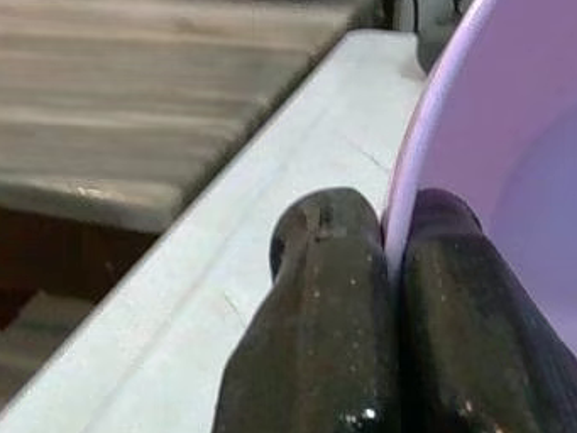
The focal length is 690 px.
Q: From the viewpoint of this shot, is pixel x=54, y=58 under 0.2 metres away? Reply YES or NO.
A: NO
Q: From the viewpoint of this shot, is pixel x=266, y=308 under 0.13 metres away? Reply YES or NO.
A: YES
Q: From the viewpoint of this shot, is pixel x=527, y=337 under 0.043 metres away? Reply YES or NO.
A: NO
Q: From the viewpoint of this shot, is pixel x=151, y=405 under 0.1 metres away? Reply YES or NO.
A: NO
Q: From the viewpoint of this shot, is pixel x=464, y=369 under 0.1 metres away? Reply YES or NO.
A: YES
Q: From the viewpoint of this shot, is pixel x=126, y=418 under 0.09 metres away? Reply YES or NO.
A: NO
